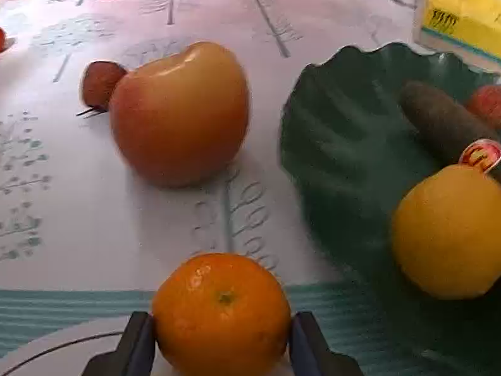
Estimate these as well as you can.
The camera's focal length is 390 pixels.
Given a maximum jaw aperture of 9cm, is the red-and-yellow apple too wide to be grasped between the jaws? no
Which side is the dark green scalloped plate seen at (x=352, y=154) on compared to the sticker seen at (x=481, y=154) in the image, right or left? left
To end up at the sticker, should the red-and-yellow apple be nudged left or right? right
